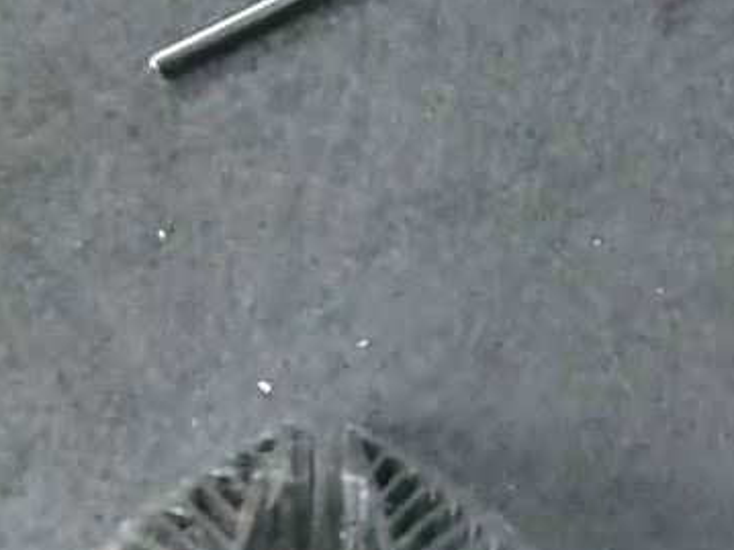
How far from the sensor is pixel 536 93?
0.138 meters

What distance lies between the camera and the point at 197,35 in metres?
0.140

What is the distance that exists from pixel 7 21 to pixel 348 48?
0.051 m

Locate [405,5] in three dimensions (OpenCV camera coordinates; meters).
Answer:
(0.006, -0.040, 0.140)

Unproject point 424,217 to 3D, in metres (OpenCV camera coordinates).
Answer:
(0.008, -0.008, 0.137)

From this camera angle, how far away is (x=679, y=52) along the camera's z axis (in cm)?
13.7

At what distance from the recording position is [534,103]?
0.137 metres

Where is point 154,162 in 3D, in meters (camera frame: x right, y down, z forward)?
(-0.032, -0.017, 0.139)

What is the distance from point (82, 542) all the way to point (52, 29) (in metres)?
0.076

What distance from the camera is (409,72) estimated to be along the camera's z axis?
13.9 cm

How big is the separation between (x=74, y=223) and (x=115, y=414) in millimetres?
29

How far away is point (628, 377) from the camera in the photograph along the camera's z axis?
13.3cm

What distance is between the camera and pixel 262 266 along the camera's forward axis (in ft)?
0.449

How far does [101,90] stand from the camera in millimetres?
140

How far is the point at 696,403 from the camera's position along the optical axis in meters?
0.132

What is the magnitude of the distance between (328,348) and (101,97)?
0.051 metres

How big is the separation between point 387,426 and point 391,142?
4.2 centimetres
